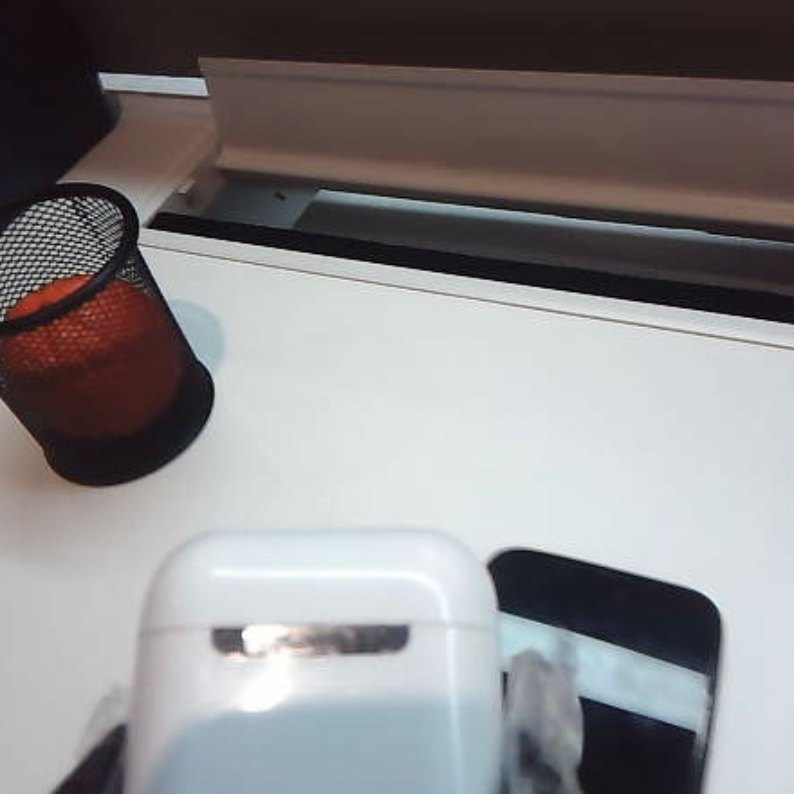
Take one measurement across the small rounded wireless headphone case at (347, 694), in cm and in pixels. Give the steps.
Actual size ~ 4.2 cm
Edges: (132, 694), (500, 694)
Size in the image = 500 - 132 = 368 px
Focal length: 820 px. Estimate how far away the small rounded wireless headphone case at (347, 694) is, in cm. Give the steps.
Distance = focal length * actual size / size in the image = 820 * 4.2 / 368 = 9.4 cm
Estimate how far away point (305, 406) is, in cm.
37.7
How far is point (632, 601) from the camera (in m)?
0.273
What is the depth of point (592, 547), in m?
0.303
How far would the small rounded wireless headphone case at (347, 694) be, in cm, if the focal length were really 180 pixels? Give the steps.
Distance = focal length * actual size / size in the image = 180 * 4.2 / 368 = 2.1 cm
